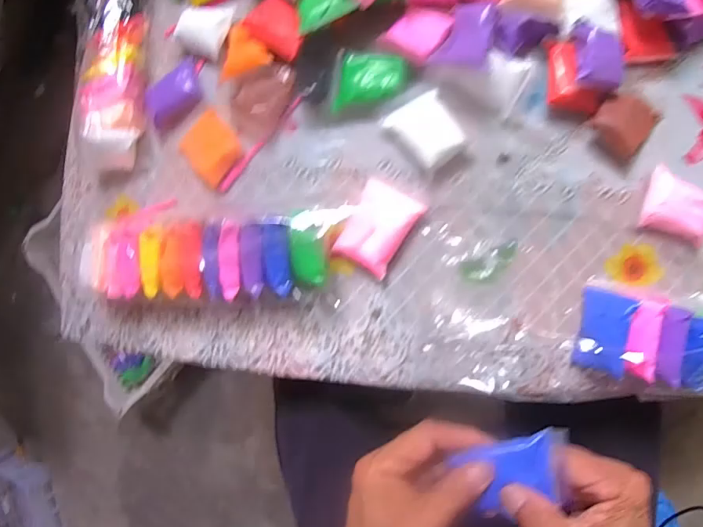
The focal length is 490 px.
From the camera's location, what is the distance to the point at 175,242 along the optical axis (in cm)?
39.3

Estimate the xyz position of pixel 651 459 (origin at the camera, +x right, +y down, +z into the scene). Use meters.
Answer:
(0.308, 0.217, 0.412)

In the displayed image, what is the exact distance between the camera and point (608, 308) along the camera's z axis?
12.86 inches

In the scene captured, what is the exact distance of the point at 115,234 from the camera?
40.1 cm

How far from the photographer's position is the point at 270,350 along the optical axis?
16.53 inches

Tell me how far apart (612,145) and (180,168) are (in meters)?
0.380

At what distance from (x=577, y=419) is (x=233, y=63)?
47.9 centimetres

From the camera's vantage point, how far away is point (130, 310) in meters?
0.457

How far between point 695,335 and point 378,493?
263 millimetres

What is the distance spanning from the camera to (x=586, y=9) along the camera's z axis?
32.3cm

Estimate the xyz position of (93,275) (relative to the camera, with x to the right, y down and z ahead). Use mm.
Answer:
(-248, 11, 412)

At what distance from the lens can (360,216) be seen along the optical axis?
15.10 inches

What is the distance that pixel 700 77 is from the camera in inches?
12.63

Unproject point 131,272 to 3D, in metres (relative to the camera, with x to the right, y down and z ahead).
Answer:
(-0.201, 0.008, 0.405)

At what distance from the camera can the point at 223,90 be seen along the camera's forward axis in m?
0.425
